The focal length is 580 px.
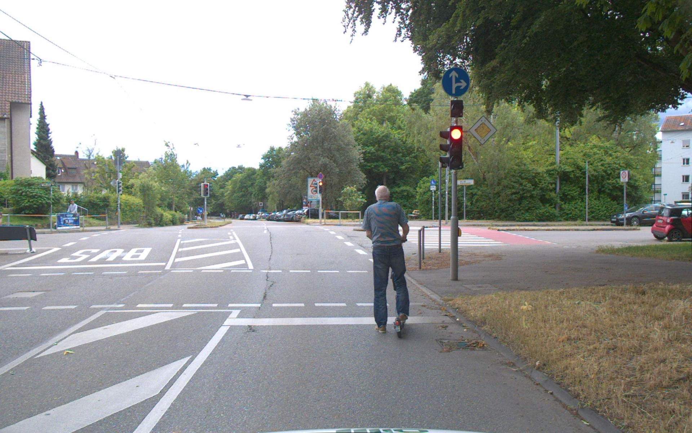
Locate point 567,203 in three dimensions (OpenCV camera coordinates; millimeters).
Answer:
(16052, -677, 43238)

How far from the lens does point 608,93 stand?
15.7 meters

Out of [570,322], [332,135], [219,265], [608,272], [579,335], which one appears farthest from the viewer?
[332,135]

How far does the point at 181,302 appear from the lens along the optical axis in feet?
31.3

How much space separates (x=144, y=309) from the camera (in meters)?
8.91

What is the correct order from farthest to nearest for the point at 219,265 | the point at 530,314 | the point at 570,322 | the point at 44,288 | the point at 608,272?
the point at 219,265 → the point at 608,272 → the point at 44,288 → the point at 530,314 → the point at 570,322

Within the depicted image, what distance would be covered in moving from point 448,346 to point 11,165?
46037 millimetres

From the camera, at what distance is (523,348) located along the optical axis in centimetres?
604

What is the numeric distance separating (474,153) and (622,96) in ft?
101

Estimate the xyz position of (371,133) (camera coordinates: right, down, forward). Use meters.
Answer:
(2.05, -8.02, 61.89)

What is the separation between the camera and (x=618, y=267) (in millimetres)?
13612

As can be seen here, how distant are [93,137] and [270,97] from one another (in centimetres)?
5708

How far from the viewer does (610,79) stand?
16837 millimetres

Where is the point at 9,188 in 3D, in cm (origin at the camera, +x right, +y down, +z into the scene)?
(-2240, -152, 3808)

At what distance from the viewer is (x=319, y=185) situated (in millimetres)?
53140

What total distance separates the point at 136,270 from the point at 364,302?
715 centimetres

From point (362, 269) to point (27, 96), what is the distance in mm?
39832

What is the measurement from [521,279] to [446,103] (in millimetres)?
37537

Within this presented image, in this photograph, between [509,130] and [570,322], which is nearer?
[570,322]

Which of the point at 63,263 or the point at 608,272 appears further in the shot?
the point at 63,263

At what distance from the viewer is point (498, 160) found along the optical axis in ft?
137

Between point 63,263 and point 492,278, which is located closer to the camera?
point 492,278

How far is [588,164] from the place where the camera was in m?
43.2
